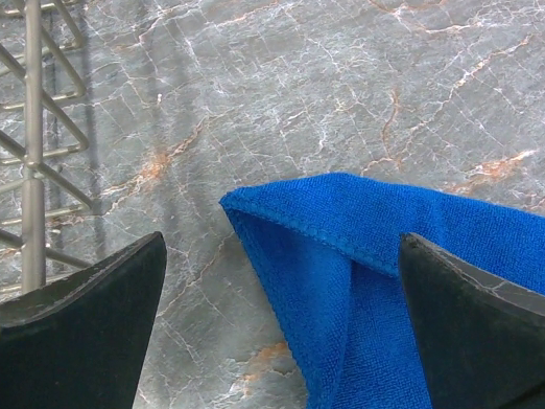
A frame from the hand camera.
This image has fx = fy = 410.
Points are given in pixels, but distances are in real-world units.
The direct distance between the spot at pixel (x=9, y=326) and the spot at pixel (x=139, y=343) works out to 6 cm.
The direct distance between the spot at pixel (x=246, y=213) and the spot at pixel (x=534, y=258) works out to 12 cm.
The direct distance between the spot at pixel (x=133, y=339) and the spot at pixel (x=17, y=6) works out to 19 cm.
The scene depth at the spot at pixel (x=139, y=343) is 13 cm.
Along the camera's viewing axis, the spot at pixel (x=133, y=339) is 12 cm out.
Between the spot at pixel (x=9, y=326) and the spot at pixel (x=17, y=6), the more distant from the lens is the spot at pixel (x=17, y=6).
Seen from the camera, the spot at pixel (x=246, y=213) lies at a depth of 17 cm.
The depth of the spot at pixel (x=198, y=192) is 19 cm.
